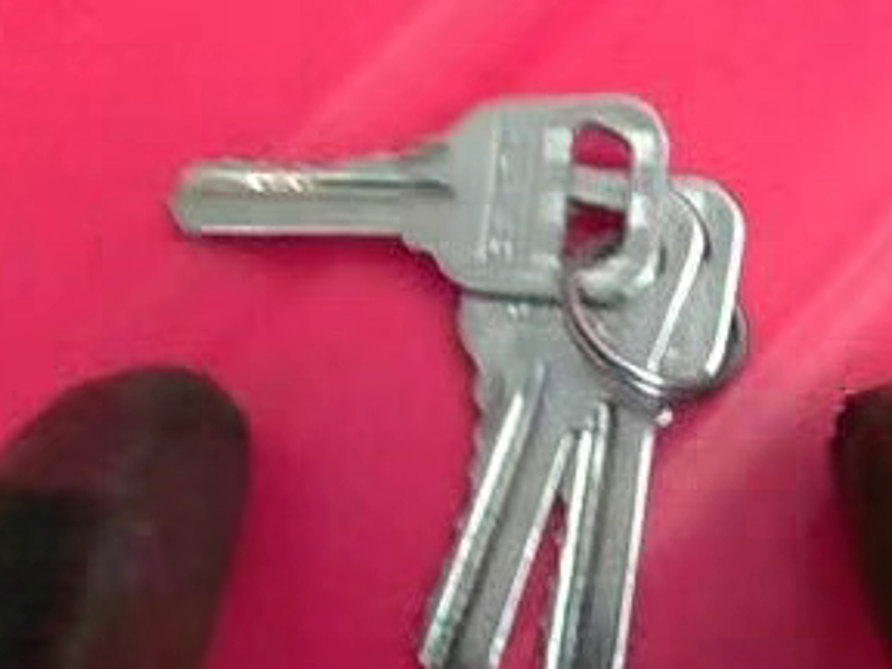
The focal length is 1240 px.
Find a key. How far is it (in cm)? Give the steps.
Position in the image: (481, 196)
Edge pixels: (171, 199), (664, 199)
Size in pixels = 664 − 171 = 493 px
True size ≈ 4.5 cm
Distance from the camera = focal length × true size ÷ size in pixels = 1240 × 4.5 ÷ 493 = 11.3 cm
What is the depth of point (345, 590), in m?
0.104
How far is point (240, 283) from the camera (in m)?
0.115
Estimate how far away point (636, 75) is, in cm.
11.5
